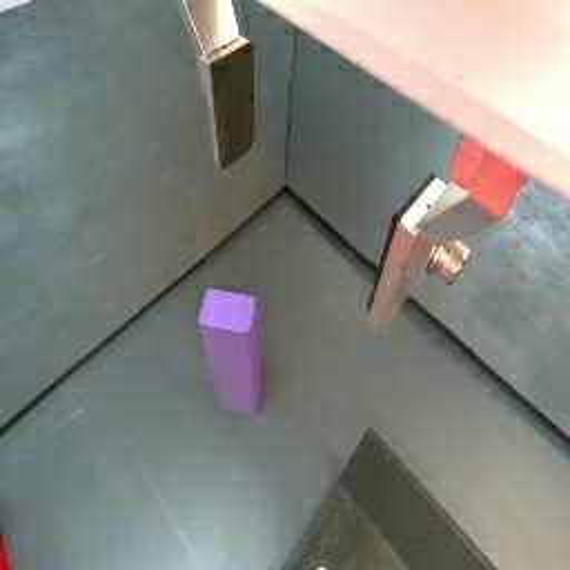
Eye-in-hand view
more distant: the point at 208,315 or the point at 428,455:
The point at 428,455
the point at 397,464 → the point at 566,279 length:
18.1 cm
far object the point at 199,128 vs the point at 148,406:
The point at 199,128
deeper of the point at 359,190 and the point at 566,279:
The point at 359,190
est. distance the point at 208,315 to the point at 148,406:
12.0 cm
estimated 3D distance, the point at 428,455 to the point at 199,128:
30.9 cm
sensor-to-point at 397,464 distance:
23.8 cm
